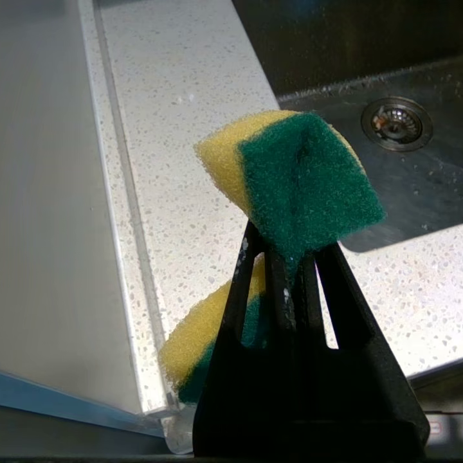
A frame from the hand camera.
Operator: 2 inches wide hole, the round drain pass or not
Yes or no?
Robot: no
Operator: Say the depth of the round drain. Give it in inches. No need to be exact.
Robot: It's roughly 27 inches from the lens.
